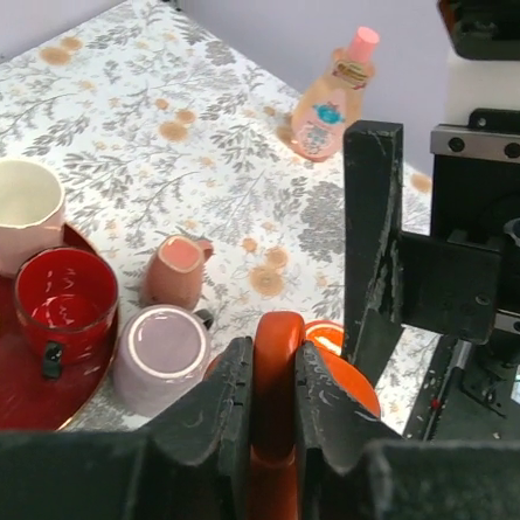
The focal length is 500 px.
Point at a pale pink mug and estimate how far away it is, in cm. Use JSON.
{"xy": [13, 195], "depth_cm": 45.5}
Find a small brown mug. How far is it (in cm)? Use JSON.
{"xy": [175, 269], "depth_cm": 49.9}
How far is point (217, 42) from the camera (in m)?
0.86
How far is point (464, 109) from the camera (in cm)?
18.6
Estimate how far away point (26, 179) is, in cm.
46.6
